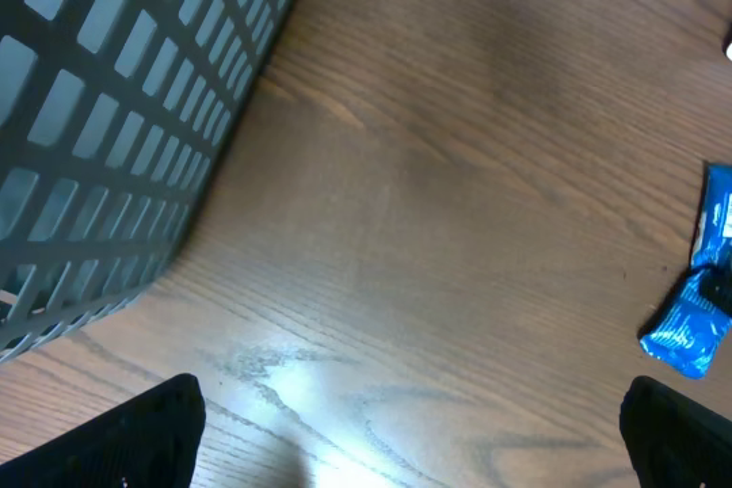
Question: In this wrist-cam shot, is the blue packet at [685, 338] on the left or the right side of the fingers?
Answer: Right

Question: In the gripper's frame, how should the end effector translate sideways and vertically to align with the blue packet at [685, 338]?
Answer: 23.2 centimeters to the right, then 15.9 centimeters down

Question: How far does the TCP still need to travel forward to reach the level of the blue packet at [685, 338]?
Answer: 22.5 centimeters

